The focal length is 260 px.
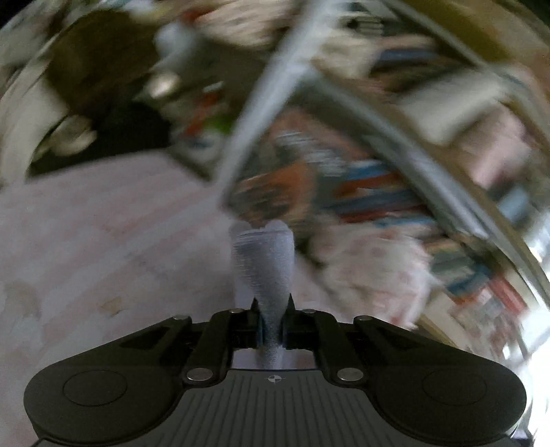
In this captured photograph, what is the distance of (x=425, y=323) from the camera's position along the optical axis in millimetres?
484

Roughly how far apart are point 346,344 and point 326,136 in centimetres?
39.3

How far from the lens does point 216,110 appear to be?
61.4cm

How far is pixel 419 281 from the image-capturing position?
385 millimetres

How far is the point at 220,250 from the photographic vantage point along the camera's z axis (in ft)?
1.24

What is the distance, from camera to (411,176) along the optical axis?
0.42 meters

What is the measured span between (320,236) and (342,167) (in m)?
0.14

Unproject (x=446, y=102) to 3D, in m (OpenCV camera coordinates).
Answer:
(0.283, -0.223, 0.313)

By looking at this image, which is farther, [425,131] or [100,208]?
[425,131]

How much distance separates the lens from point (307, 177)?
422 millimetres

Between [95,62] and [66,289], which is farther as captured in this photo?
[95,62]

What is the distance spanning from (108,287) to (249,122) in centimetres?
36.3

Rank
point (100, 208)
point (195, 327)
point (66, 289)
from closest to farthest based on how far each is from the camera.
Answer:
point (195, 327), point (66, 289), point (100, 208)

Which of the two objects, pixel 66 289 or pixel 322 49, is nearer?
pixel 66 289

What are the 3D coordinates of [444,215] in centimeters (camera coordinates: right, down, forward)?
(32.4, -4.1, 41.6)

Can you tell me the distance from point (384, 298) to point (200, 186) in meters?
0.40

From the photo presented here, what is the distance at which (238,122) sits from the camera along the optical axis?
61.8cm

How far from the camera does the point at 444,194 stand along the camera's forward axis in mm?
365

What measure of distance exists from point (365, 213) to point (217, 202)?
0.30 m

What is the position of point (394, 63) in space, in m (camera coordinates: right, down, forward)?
(0.227, -0.334, 0.373)

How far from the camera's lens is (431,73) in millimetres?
357

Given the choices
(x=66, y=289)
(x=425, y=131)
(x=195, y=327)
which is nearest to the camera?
(x=195, y=327)

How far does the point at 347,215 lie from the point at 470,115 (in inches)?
12.93
